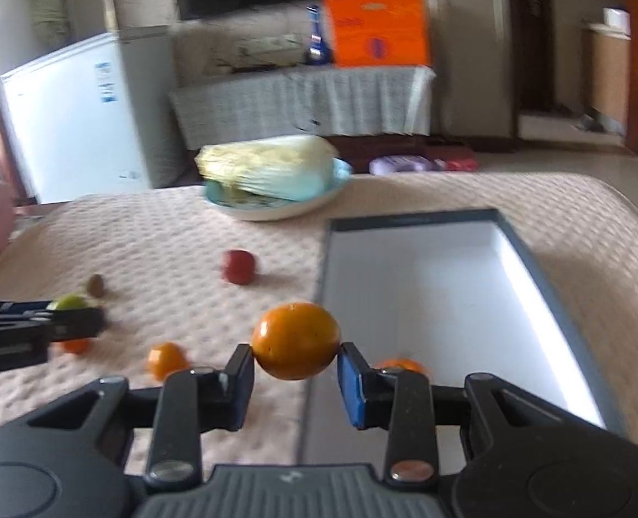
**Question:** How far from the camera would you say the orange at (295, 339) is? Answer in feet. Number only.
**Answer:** 0.4

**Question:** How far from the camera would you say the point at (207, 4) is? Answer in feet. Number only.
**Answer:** 6.1

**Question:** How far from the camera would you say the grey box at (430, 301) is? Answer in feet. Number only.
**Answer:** 1.1

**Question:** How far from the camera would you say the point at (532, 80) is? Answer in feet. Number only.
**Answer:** 9.3

